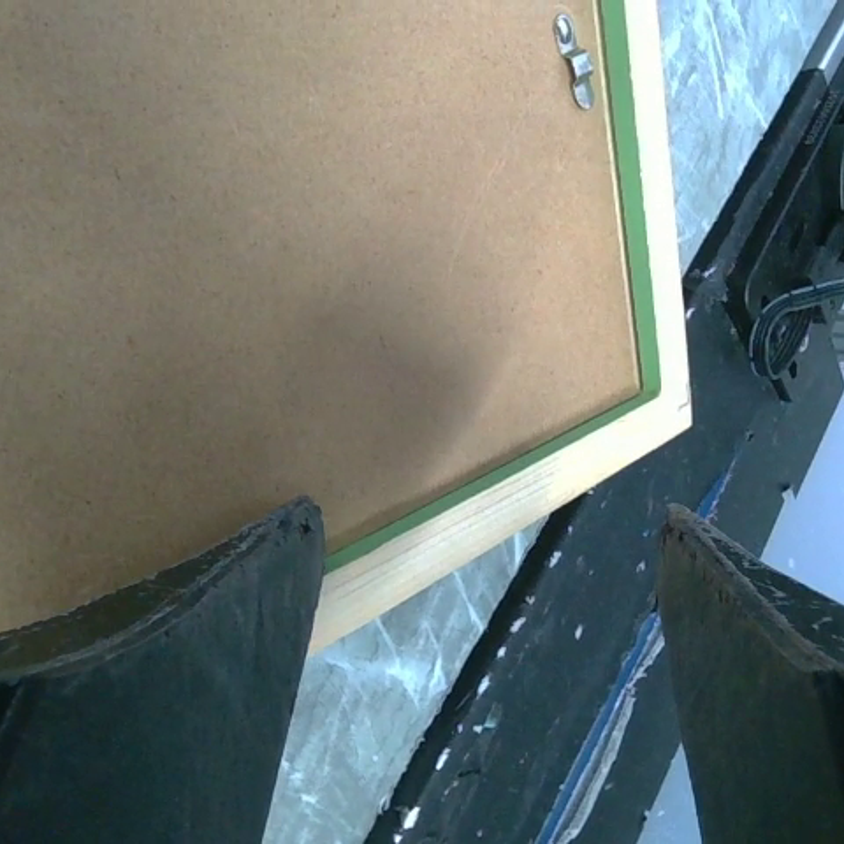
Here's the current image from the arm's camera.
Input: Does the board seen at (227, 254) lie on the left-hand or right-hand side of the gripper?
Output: Left
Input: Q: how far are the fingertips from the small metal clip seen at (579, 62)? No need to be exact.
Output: About 121 millimeters
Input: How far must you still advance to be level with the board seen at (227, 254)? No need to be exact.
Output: About 29 millimeters
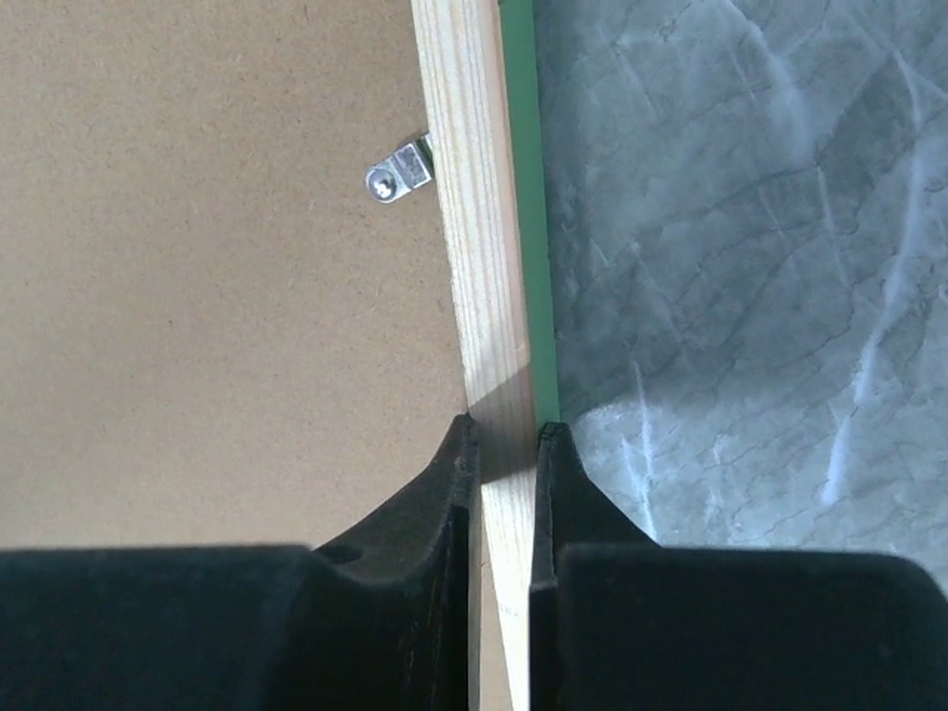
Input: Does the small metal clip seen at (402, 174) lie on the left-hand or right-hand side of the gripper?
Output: Left
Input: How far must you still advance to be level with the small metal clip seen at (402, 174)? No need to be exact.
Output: About 35 millimeters
